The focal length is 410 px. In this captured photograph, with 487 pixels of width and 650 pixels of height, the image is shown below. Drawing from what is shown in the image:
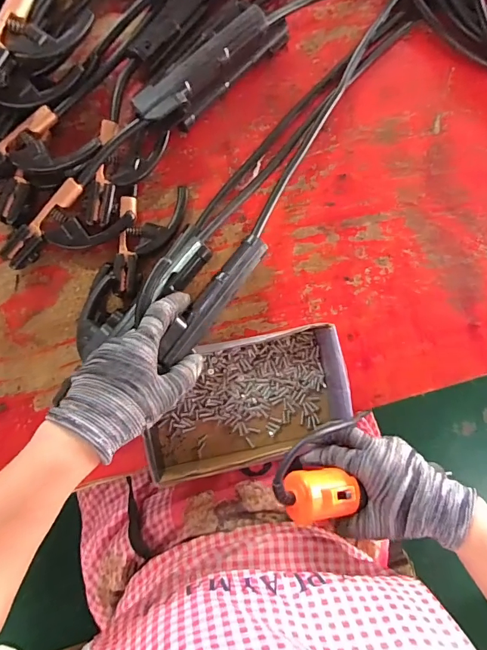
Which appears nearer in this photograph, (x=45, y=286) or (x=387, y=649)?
(x=387, y=649)

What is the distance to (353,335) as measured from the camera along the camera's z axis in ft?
1.493

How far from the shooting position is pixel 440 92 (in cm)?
47.5

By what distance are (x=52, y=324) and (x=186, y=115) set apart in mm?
249

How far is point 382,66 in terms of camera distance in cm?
46.0

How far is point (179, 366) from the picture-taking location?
0.343 metres

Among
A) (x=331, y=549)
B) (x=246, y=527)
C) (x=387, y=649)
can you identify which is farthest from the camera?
(x=246, y=527)

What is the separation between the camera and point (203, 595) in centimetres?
29.2

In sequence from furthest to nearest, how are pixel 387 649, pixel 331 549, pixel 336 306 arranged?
pixel 336 306 → pixel 331 549 → pixel 387 649

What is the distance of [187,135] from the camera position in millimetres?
436

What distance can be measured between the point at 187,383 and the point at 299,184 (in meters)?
0.260

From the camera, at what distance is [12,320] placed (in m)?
0.412

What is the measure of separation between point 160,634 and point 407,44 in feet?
2.004

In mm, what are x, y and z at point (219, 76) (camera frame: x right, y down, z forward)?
(-23, -245, 401)

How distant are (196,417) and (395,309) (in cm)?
25.3

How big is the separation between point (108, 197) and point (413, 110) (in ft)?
1.173

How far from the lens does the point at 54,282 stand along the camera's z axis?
420mm

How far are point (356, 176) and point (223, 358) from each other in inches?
10.02

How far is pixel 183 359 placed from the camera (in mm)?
352

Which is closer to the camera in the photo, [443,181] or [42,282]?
[42,282]

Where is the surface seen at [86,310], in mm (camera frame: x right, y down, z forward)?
(-150, -14, 388)

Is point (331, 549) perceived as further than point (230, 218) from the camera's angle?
No

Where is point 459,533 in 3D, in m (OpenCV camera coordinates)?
(0.180, 0.173, 0.338)
